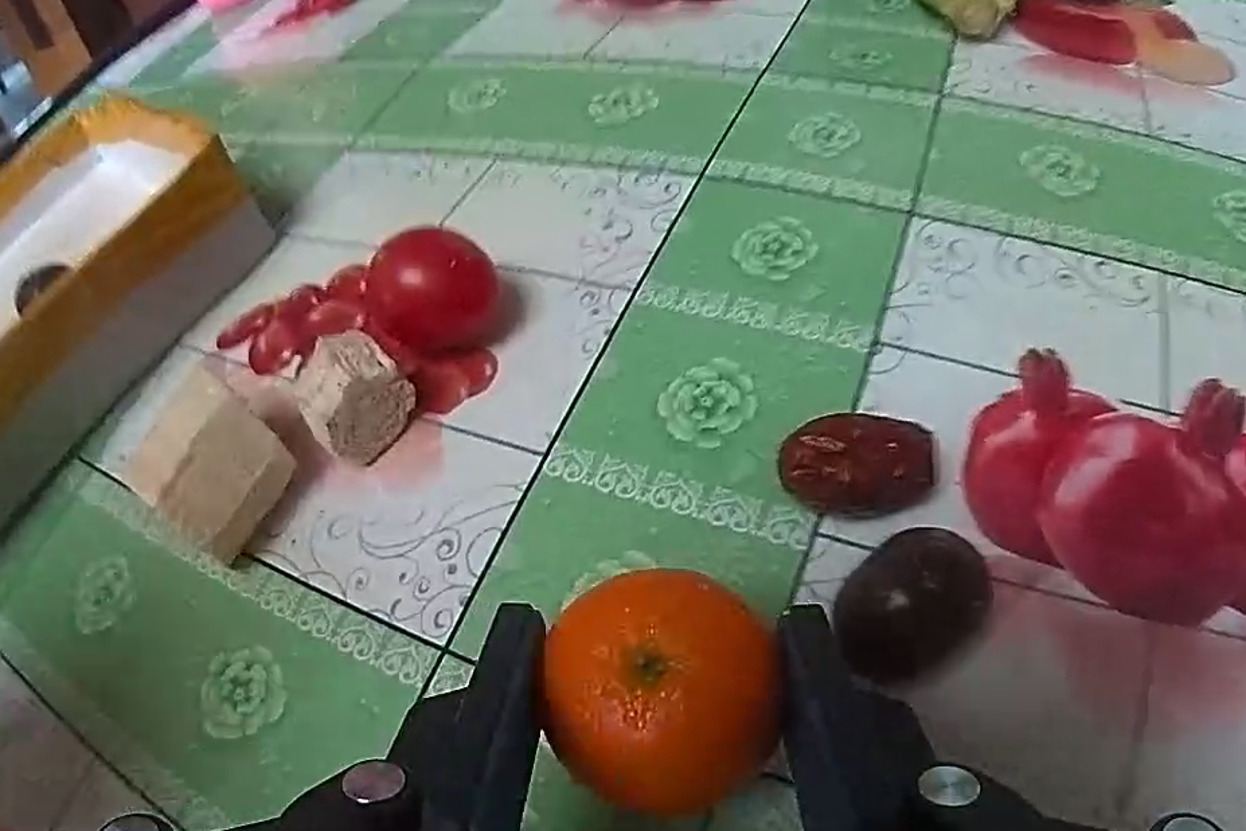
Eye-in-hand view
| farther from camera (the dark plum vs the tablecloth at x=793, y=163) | the tablecloth |
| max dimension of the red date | 30 mm |
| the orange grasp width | 30 mm |
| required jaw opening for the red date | 19 mm |
